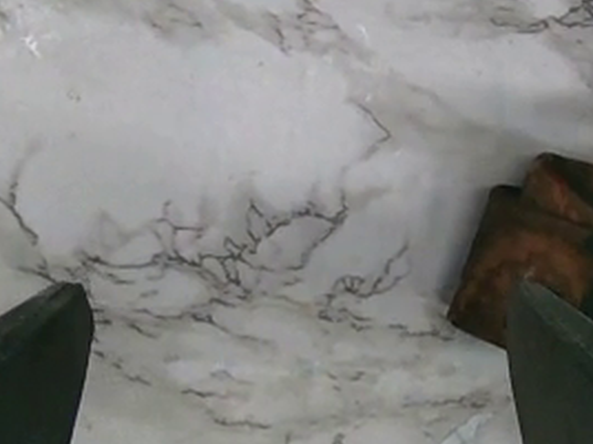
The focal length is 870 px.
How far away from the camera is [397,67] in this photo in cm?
26.4

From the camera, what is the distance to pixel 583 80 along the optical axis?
285mm

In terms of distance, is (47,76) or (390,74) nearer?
(47,76)

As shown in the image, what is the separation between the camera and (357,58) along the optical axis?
10.20 inches

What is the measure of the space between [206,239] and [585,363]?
0.160 metres

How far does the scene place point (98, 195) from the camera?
24.1cm

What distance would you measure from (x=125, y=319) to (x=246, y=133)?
6.3 centimetres

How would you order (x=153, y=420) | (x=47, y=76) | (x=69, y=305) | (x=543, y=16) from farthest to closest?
(x=543, y=16), (x=153, y=420), (x=47, y=76), (x=69, y=305)

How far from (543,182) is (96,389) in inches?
5.70

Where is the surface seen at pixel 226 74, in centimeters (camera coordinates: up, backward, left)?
(4.2, -24.8, 2.0)

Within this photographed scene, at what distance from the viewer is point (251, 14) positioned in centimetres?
24.8

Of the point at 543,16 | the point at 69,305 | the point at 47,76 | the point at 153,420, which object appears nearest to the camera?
the point at 69,305

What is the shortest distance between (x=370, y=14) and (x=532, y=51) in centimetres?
5.8

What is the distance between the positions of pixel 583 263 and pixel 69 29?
155mm

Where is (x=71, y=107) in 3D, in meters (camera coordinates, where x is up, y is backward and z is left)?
(0.031, -0.236, 0.060)

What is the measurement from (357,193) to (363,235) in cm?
1.3

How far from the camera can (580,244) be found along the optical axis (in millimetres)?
239

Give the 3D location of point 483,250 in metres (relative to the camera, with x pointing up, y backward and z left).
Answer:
(-0.008, -0.254, -0.055)

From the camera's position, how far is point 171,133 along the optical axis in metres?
0.245

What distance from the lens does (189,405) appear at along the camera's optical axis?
0.257 metres

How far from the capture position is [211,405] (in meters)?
0.259

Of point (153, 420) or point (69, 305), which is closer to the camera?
point (69, 305)
